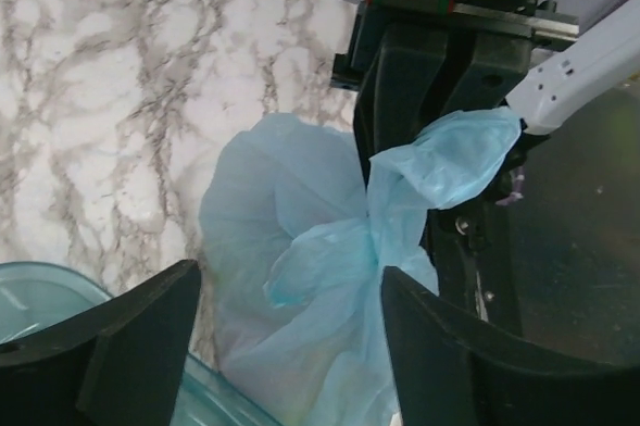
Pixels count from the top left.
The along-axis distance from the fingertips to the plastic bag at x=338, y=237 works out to 0.030 m.
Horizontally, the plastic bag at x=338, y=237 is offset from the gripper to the right.
